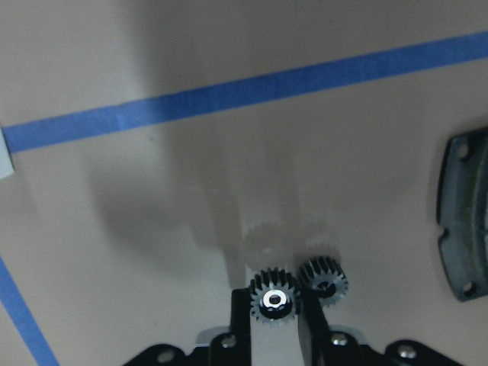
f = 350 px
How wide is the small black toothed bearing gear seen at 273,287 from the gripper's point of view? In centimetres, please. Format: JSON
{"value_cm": 2}

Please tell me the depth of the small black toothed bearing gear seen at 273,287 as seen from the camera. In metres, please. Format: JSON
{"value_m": 0.15}

